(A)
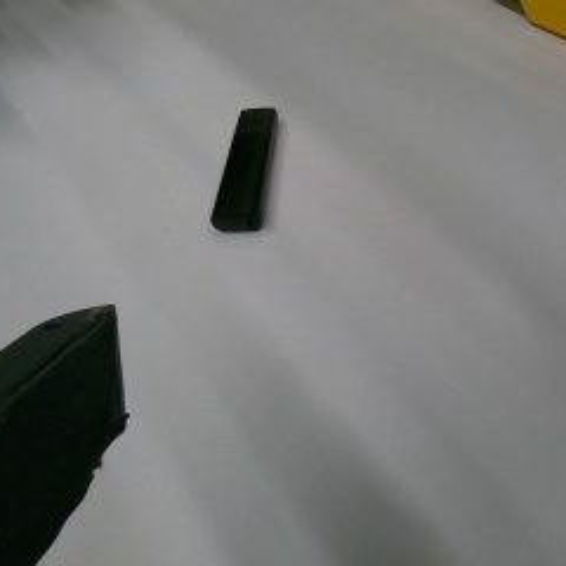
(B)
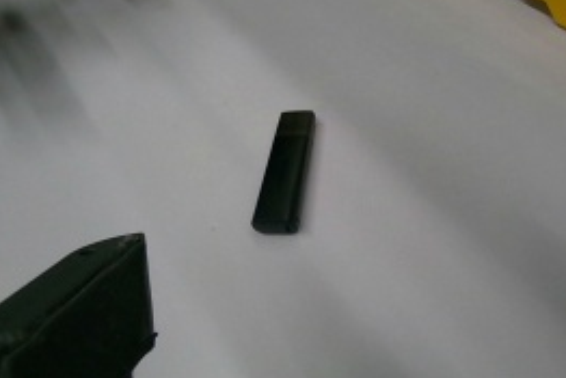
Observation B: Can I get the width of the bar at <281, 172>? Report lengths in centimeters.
The real width of the bar at <281, 172> is roughly 1.8 cm.
